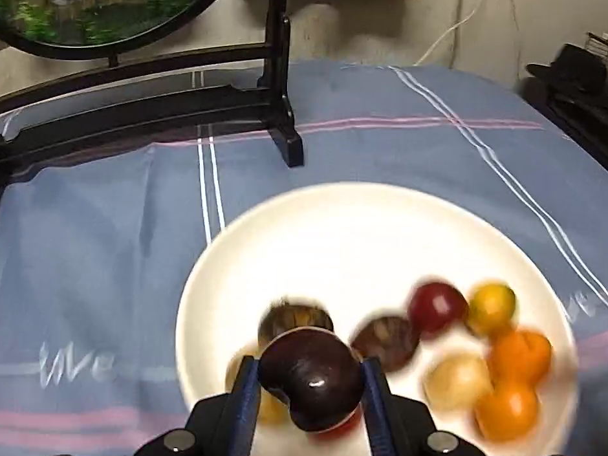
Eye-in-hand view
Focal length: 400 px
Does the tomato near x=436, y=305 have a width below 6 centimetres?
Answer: Yes.
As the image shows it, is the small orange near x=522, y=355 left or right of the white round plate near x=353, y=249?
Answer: Right.
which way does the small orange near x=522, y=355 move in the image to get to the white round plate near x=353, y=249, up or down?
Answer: Up.
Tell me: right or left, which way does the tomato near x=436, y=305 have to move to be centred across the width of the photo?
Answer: Left.
